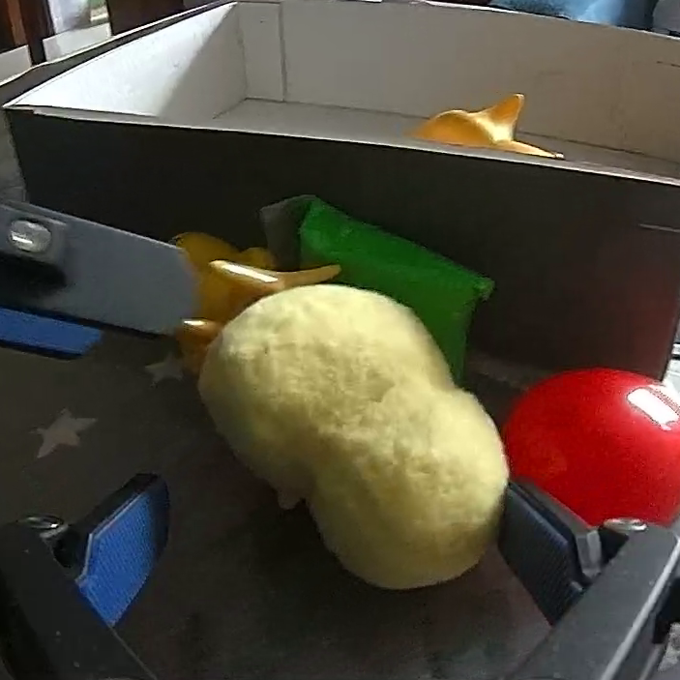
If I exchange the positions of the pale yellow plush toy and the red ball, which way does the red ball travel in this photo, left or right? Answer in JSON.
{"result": "left"}
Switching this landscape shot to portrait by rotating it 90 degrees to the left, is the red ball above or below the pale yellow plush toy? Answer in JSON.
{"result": "above"}
